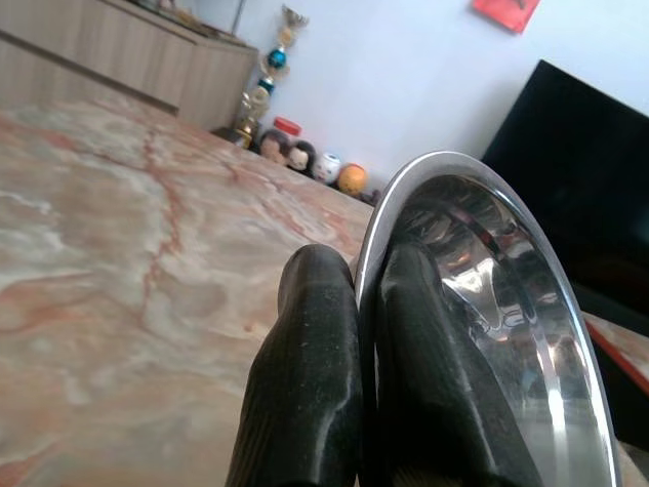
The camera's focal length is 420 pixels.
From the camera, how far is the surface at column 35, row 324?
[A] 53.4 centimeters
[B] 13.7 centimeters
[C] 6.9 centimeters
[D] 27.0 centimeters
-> D
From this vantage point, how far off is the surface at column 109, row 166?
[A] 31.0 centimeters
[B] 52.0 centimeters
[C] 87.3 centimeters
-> B
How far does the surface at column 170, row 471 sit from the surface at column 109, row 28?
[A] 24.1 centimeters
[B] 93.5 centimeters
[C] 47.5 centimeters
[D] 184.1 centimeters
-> B
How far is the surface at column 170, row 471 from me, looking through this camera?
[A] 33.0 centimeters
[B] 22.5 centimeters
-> B
